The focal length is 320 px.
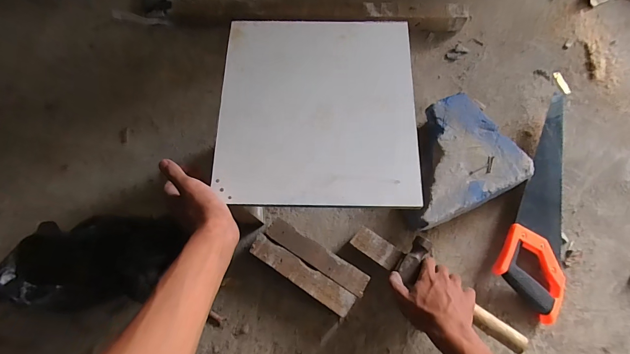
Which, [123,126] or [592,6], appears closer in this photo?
[123,126]

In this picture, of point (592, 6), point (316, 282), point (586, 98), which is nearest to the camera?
point (316, 282)

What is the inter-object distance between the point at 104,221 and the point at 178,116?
285 mm

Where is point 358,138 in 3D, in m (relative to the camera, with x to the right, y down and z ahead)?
(0.061, -0.054, 0.444)

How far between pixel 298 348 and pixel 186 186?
1.139 feet

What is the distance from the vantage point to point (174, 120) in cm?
70.6

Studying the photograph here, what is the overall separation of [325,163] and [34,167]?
25.44 inches

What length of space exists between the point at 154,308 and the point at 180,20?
720mm

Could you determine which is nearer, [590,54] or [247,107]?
[247,107]

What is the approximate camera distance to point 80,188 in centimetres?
63.6

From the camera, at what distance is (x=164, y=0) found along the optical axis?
0.790 metres

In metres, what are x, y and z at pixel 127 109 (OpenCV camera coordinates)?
(-0.419, -0.151, 0.711)

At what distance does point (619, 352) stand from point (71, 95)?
118.8 centimetres

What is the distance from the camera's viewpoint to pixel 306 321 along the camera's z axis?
0.552 m

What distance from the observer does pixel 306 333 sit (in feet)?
1.793

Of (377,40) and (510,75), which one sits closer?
(377,40)

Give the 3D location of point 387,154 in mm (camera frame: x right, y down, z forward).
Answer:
(98, -30, 431)

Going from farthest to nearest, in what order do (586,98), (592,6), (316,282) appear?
(592,6)
(586,98)
(316,282)

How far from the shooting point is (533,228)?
57.7 cm

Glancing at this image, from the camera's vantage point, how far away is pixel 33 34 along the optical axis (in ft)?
2.490

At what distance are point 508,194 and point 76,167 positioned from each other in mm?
873

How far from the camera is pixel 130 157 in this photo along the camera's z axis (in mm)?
663

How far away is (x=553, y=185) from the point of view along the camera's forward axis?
59.6 centimetres
